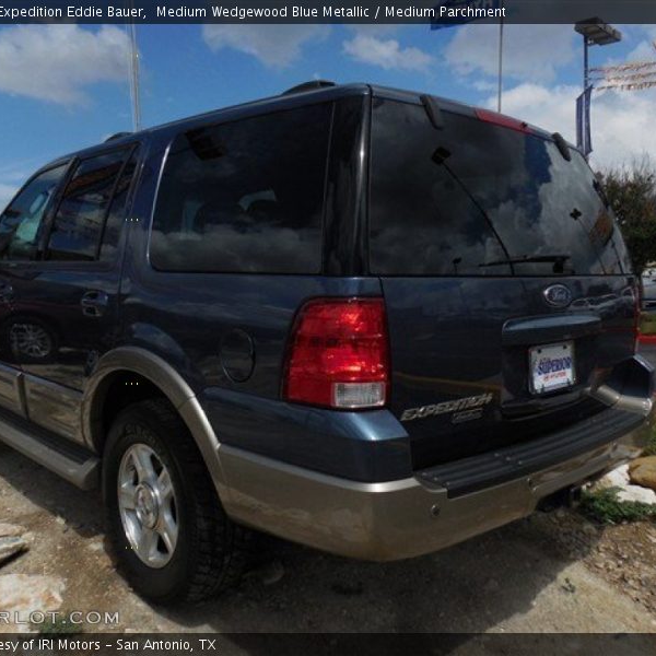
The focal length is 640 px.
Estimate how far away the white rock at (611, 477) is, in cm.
396.1
